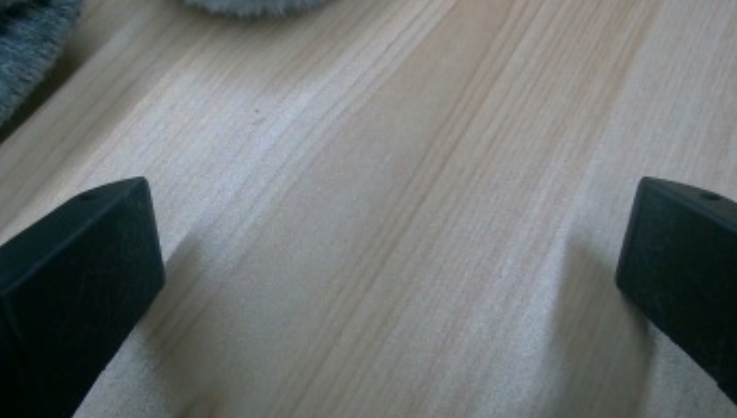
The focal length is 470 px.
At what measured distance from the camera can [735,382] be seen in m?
0.066

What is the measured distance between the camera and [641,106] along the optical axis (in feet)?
0.372

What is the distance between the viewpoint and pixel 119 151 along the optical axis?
0.341ft

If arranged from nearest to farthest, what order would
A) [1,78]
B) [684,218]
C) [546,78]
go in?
[684,218] → [1,78] → [546,78]

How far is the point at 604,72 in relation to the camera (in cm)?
11.7

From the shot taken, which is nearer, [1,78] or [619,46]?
[1,78]

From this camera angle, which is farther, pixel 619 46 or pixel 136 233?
pixel 619 46

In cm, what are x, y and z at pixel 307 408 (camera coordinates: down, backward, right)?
(3.6, -8.6, -1.1)

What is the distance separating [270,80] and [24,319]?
0.076m

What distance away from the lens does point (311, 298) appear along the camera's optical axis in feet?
0.306

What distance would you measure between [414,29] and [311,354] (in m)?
0.083

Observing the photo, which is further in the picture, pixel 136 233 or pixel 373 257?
pixel 373 257

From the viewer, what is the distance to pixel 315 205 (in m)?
0.101

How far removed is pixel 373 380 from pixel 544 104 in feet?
0.245

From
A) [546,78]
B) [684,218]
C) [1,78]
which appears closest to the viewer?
[684,218]

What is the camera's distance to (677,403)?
8.9 centimetres

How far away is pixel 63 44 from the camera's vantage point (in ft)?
0.336

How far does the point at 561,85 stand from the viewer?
11.5cm

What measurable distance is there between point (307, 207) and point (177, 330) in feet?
0.116

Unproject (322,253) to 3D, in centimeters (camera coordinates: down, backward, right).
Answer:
(0.9, -9.7, -1.0)

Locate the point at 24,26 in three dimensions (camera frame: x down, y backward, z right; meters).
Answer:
(-0.038, -0.094, -0.071)

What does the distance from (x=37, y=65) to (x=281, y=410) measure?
0.293 ft

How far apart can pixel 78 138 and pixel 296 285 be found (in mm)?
62
